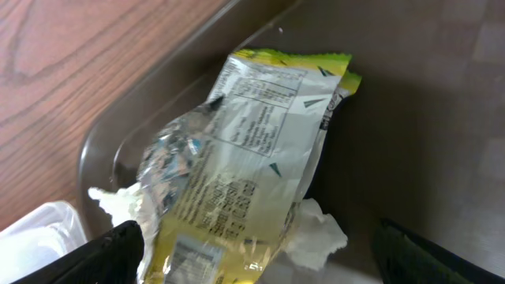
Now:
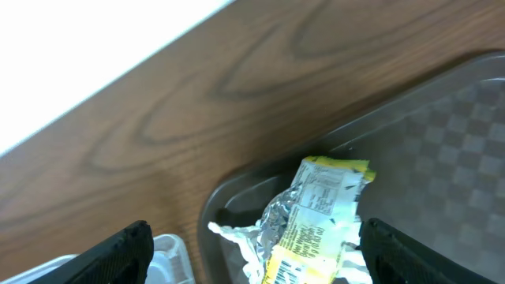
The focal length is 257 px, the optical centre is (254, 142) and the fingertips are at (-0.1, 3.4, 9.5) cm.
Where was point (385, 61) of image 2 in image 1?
out of view
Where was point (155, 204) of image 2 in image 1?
[44, 163]
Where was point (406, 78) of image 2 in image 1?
out of view
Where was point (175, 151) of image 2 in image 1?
[53, 86]
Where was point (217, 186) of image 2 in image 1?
[93, 125]
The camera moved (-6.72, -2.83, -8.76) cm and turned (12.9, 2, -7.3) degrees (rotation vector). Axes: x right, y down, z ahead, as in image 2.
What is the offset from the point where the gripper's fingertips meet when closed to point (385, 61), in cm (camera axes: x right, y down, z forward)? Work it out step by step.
Same point in image 1: out of view, so can't triangulate
Depth by eye: about 22.3 cm
Right of the camera: about 11.5 cm
Down from the camera: about -7.1 cm
From the fingertips = (right, down, depth) - fingertips = (11.5, -7.1, 22.3) - (-0.1, 3.4, 9.5) = (11.6, -10.5, 12.8) cm
Is that point where the fingertips would close? no
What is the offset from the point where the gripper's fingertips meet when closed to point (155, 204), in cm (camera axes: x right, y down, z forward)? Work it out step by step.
Same point in image 1: (44, 163)
Lens distortion: small
Without the rotation = (44, 163) rotated by (-12.9, -2, 7.3) degrees = (16, 195)
Shift in x = 16 - 155 = -139 px
Pixels from centre = 16 - 254 = -238 px
Depth = (focal length * move right - pixels from centre * move ahead) / shift = (257 * (-6.72) - (-238) * (-8.76)) / (-139) = (-1727.04 - 2084.88) / (-139) = -3811.92 / (-139) = 27.4 cm
Right of the camera = (x - centre x) * depth / focal length = (155 - 254) * 27.4 / 257 = -10.6 cm
Down from the camera = (y - centre y) * depth / focal length = (204 - 142) * 27.4 / 257 = 6.6 cm
From the fingertips = (right, down, depth) - fingertips = (-10.6, 6.6, 27.4) - (-0.1, 3.4, 9.5) = (-10.5, 3.2, 17.9) cm
Is that point where the fingertips would close? no
